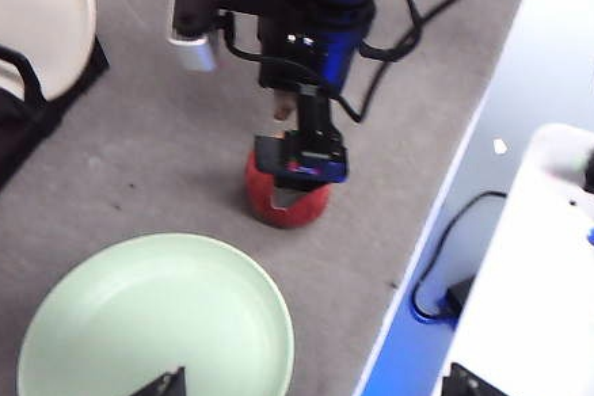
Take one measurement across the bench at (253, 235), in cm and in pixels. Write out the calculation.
Physical size: about 34.6 cm
Endpoints: (43, 145), (392, 295)
Apparent size = sqrt((392 - 43)^2 + (295 - 145)^2) = 380 px
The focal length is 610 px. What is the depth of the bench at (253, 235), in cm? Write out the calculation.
Distance = focal length * physical size / apparent size = 610 * 34.6 / 380 = 55.5 cm
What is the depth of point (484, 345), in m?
0.474
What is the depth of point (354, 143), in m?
0.565
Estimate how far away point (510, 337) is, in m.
0.477
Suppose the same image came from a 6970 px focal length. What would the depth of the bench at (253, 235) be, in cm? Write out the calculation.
Distance = focal length * physical size / apparent size = 6970 * 34.6 / 380 = 634.6 cm
